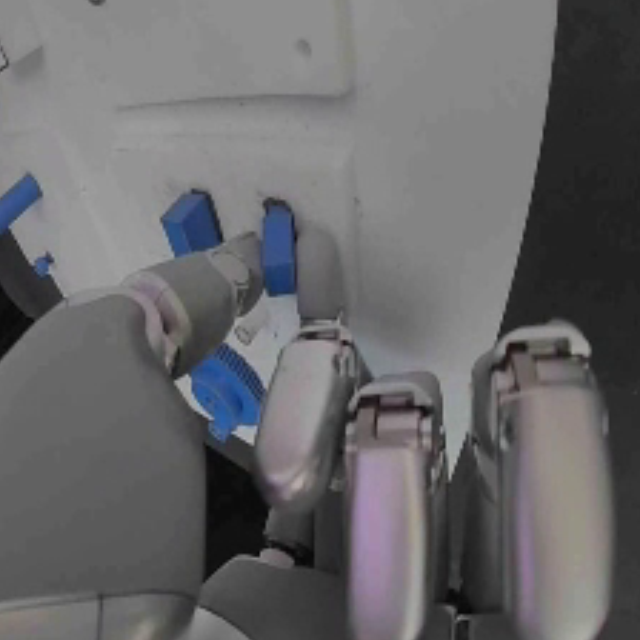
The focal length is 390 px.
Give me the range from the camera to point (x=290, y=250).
Approximately 12.1 cm.
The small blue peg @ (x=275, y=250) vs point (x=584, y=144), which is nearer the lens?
Point (x=584, y=144), it seems.
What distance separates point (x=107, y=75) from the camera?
12.7 cm or so.
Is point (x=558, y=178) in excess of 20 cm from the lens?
No.
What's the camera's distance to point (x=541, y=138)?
Point (x=541, y=138) sits about 8.7 cm away.
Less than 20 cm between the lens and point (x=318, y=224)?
Yes.
